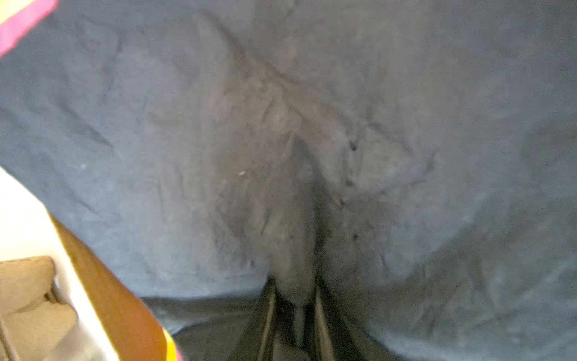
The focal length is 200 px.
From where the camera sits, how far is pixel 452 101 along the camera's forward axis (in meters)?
0.082

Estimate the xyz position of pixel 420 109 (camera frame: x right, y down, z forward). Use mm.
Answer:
(52, -25, 83)

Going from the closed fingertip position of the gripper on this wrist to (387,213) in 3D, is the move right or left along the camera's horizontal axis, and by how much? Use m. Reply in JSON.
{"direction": "right", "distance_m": 0.042}

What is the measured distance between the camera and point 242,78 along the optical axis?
87mm

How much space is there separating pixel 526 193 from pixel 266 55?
0.118 metres

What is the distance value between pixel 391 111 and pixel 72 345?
28.6 cm

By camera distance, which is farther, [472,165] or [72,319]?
[72,319]

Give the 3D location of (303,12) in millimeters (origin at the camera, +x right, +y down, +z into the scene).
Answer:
(3, -62, 82)

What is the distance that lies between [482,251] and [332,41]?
103 millimetres

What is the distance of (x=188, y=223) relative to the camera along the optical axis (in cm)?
9.2

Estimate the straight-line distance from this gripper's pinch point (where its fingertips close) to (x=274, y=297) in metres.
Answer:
0.016

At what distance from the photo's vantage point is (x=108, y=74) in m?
0.090

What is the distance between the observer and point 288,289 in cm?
9.1

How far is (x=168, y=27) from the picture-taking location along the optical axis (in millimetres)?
85

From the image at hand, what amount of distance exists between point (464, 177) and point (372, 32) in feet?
0.219

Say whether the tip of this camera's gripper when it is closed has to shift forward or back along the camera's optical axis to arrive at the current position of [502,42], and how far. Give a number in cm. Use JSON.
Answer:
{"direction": "back", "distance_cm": 1.7}

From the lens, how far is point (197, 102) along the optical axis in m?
0.089

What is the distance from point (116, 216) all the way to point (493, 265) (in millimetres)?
165

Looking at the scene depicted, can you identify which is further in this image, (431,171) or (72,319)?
(72,319)

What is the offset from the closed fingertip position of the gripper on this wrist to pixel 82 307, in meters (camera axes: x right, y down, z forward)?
(-0.169, 0.048, 0.067)

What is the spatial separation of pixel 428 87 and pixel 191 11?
10.2 centimetres

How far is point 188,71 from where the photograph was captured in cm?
8.7

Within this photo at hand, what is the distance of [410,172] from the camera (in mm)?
85

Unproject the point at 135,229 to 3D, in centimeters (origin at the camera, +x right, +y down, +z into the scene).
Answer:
(-7.4, 2.3, 9.3)
